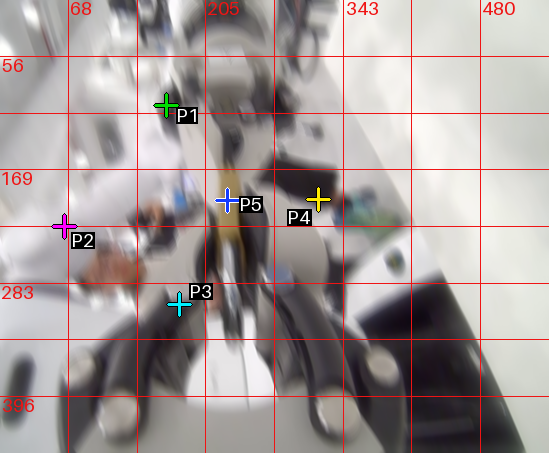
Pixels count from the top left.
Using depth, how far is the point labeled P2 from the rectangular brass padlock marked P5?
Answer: 18.5 inches
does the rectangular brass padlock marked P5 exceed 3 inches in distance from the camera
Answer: yes
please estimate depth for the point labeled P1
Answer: 6.5 inches
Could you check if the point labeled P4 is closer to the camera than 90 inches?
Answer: yes
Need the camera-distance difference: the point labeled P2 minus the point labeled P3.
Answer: 14.4 inches
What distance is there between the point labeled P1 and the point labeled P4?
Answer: 42.4 inches
